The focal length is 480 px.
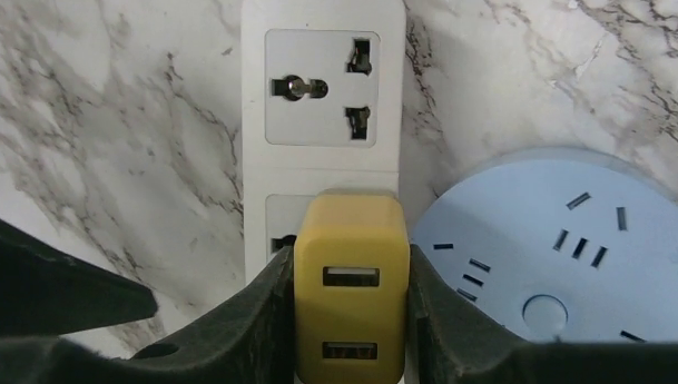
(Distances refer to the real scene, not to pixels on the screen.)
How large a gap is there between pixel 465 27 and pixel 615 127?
65 mm

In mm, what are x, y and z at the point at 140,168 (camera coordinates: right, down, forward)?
(-109, -13, 273)

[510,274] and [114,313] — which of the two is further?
[114,313]

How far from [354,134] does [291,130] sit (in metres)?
0.02

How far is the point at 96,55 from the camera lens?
0.888 feet

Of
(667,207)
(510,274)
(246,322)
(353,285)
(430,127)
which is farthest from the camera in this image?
(430,127)

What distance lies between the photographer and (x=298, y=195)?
0.496ft

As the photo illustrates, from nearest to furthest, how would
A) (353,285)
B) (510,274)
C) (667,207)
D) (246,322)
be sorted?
1. (246,322)
2. (353,285)
3. (667,207)
4. (510,274)

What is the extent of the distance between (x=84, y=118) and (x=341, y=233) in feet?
0.77

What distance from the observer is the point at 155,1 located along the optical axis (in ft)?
0.80

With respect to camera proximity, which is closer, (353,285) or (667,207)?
(353,285)

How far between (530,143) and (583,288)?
5.7cm

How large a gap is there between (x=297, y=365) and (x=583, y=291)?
96 millimetres

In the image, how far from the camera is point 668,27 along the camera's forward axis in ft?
0.49

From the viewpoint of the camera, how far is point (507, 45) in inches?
6.88

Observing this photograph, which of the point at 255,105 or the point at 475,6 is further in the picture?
the point at 475,6

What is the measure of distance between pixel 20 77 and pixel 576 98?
31.1 cm

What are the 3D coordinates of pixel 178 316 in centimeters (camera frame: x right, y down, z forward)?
(-9.2, 7.2, 28.4)

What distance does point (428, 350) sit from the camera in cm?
8.6

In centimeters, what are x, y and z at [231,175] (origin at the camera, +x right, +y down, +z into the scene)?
(-5.3, -0.8, 24.5)

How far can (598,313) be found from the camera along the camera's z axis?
0.496ft

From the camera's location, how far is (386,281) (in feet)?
0.37

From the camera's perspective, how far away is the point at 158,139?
26.3 centimetres
